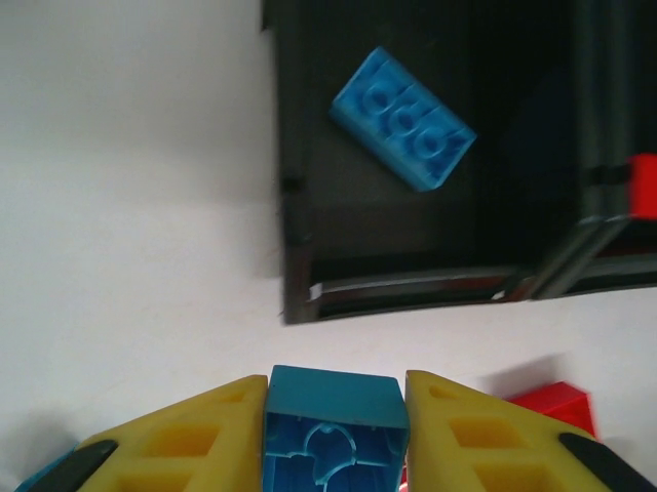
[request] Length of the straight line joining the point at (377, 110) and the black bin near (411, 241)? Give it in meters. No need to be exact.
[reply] That's roughly 0.07 meters.
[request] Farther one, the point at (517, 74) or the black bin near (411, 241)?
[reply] The black bin near (411, 241).
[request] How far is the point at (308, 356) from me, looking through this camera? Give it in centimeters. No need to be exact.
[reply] Looks like 21 centimeters.
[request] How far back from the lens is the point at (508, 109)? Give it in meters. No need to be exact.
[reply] Estimated at 0.19 meters.
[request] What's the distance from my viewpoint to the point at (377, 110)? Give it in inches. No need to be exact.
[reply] The point at (377, 110) sits about 7 inches away.
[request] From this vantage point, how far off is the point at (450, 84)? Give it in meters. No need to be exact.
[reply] The point at (450, 84) sits about 0.21 meters away.
